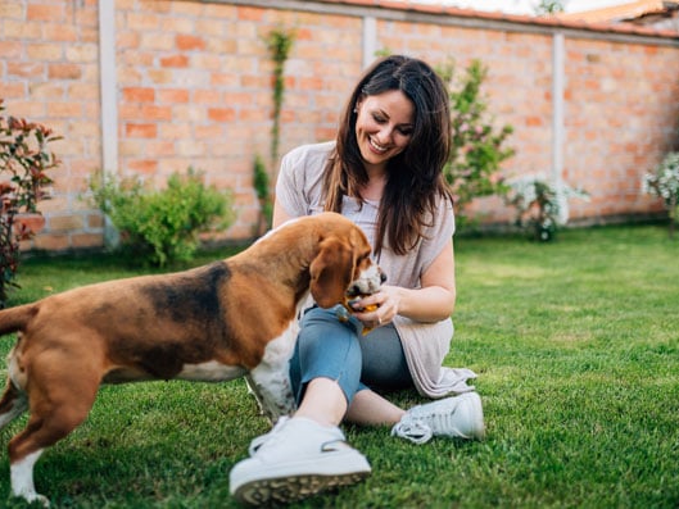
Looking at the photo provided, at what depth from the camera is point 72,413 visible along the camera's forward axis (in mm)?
2328

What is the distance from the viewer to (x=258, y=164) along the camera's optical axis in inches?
370

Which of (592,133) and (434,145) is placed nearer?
(434,145)

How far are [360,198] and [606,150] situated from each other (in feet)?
32.7

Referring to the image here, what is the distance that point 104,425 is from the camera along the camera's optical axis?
3217 mm

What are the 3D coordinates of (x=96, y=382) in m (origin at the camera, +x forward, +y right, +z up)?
(2.38, -0.79, -0.42)

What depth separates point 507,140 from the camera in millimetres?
11336

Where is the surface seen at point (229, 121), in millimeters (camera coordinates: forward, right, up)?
(9234, -1398, 1691)

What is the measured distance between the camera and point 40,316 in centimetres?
242

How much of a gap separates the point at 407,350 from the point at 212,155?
6.35m

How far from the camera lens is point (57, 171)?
327 inches

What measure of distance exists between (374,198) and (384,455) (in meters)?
1.29

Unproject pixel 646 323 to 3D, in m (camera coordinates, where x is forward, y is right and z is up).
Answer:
(5.29, 2.23, -0.50)

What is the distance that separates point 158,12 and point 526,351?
6.40 meters

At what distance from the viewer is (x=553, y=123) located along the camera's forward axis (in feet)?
38.6

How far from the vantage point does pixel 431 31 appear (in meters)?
10.7

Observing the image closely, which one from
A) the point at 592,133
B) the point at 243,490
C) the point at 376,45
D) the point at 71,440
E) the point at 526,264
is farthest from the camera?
the point at 592,133

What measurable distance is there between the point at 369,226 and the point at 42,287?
13.8ft

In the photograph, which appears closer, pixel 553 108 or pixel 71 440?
pixel 71 440

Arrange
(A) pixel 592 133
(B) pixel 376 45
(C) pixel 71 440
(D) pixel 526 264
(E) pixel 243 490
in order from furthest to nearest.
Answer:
(A) pixel 592 133, (B) pixel 376 45, (D) pixel 526 264, (C) pixel 71 440, (E) pixel 243 490

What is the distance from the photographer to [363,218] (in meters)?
3.47

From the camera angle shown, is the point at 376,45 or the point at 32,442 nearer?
the point at 32,442

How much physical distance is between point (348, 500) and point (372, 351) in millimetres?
1022
